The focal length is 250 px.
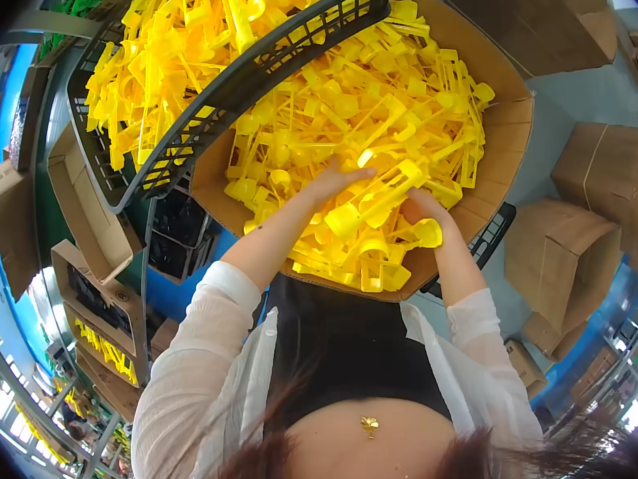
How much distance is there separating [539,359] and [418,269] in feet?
5.281

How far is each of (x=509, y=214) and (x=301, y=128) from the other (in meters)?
0.641

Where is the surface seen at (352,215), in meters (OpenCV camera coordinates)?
(0.047, -0.034, 0.353)

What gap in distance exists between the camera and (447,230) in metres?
0.379

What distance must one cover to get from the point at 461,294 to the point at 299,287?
0.306 m

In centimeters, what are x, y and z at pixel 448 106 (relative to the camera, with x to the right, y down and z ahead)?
(28.2, -29.7, 44.7)

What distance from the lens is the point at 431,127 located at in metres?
0.499

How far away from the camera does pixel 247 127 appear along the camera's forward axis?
1.647ft

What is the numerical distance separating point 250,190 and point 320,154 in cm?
17.2

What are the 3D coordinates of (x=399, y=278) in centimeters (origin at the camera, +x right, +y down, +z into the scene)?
(15.4, 7.5, 46.3)

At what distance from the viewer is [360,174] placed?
1.250 feet

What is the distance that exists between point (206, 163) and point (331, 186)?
0.317m

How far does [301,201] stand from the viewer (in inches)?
14.33

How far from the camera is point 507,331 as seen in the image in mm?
1363

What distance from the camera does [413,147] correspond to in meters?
0.429

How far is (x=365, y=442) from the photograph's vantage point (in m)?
0.141

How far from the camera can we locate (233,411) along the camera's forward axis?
149 mm
